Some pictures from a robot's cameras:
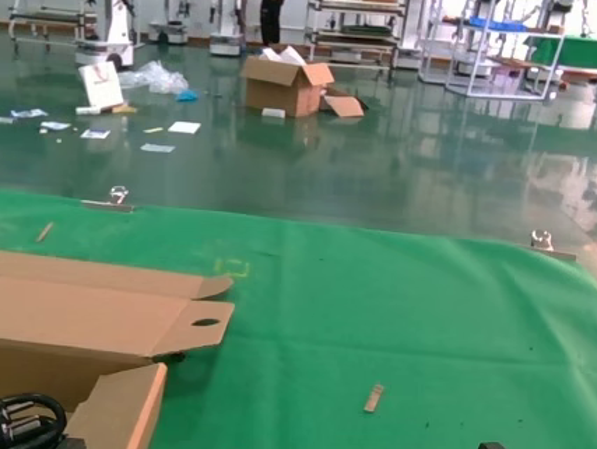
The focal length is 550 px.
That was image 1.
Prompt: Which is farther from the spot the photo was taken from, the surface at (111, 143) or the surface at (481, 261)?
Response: surface at (111, 143)

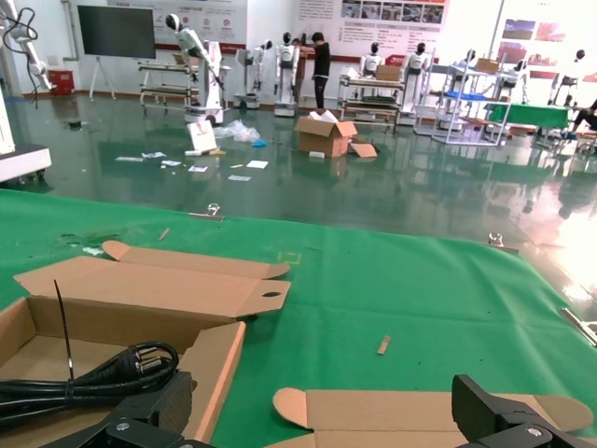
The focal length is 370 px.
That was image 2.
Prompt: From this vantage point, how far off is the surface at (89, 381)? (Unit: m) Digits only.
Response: 0.33

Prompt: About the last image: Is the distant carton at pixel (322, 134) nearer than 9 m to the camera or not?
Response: yes

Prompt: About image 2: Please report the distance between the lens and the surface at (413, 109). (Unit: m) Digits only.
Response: 5.36

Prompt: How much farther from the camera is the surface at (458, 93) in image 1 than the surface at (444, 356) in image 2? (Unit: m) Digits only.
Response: 4.64

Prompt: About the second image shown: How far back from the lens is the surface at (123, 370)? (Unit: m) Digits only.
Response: 0.33

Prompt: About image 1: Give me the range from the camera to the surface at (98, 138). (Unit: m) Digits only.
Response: 3.30

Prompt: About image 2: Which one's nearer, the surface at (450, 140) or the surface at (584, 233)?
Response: surface at (584, 233)

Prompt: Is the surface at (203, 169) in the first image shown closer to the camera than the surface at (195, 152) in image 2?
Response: yes

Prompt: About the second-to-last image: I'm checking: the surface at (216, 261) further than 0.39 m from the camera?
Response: yes

